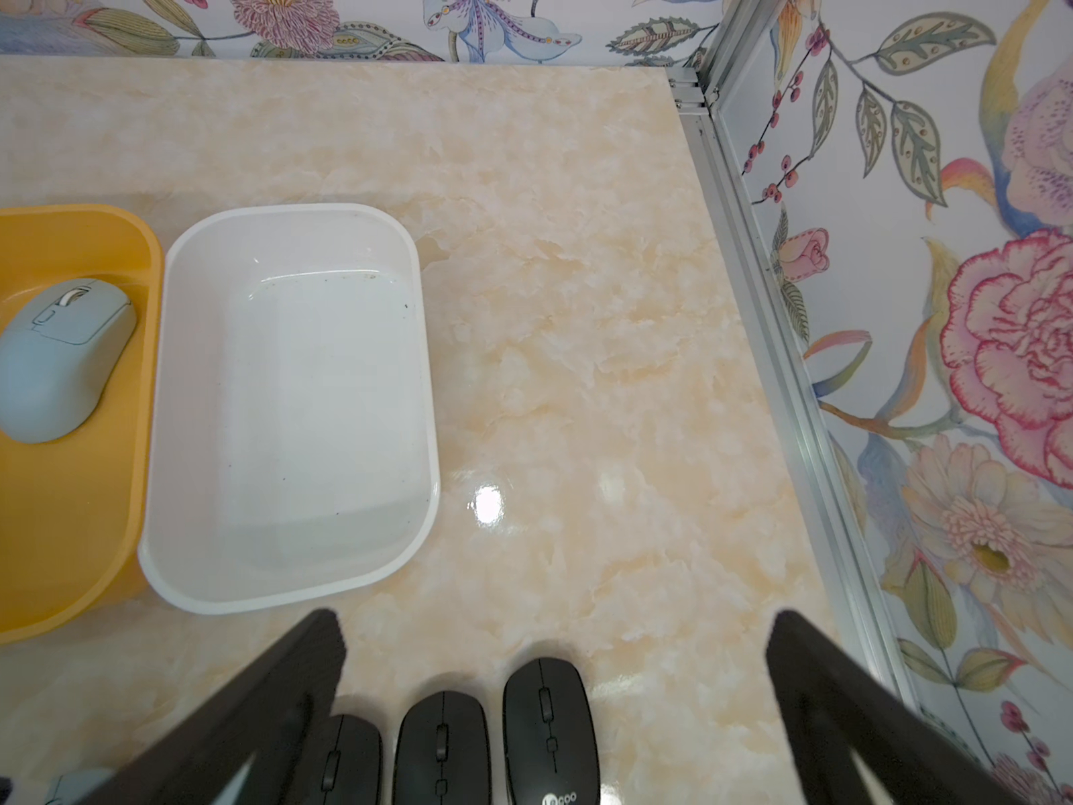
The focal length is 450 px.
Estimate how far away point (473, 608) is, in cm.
32.0
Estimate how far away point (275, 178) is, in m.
0.402
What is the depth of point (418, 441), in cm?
34.7
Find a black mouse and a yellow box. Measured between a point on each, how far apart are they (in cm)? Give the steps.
Black mouse: at (550, 739), depth ≈ 27.8 cm
Yellow box: at (35, 512), depth ≈ 29.5 cm
Difference across the image ≈ 36.1 cm
Depth difference = 29.5 − 27.8 = 1.7 cm
Total distance = √(difference across the image² + depth difference²) = √(36.1² + 1.7²) = 36.1 cm
